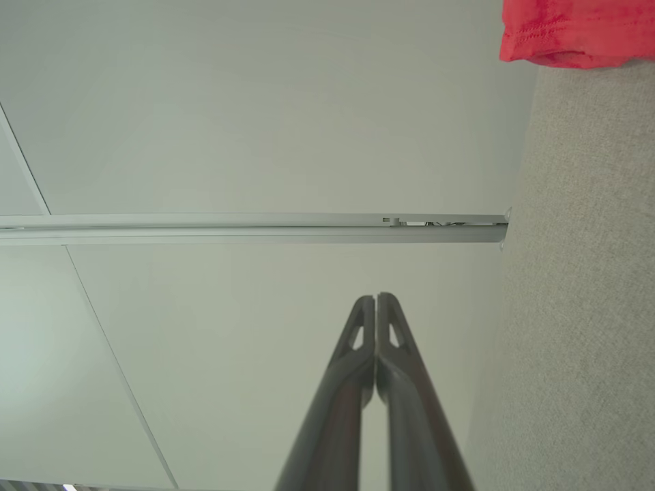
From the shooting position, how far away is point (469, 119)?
616mm

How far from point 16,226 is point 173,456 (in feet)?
2.338

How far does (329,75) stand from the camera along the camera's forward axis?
628mm

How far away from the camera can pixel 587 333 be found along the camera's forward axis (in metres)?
0.190

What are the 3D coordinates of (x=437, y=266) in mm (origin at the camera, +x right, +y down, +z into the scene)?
(245, 48, 741)

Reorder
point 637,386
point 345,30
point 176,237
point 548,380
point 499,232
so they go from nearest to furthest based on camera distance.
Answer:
point 637,386 < point 548,380 < point 345,30 < point 499,232 < point 176,237

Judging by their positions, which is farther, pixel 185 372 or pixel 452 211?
pixel 185 372

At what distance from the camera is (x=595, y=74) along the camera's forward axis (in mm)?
202

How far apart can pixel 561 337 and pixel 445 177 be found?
0.497m

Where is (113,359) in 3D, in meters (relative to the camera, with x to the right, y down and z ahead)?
(-0.552, 0.295, 0.914)

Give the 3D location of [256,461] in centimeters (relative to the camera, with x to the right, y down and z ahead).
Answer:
(-21.8, 65.4, 100.2)

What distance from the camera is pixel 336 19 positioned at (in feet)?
1.943

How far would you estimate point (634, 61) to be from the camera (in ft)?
0.544

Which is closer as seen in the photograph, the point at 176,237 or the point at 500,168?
the point at 500,168

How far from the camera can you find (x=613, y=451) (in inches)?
6.22

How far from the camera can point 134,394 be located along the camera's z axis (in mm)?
923

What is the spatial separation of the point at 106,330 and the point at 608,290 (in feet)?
3.363

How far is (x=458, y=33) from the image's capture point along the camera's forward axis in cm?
56.6

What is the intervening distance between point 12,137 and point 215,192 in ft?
1.251

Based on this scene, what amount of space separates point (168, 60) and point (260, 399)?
851mm

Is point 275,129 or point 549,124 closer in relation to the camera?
point 549,124

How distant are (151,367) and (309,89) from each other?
79.2 cm

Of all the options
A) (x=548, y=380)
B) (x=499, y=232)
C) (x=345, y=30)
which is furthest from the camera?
(x=499, y=232)
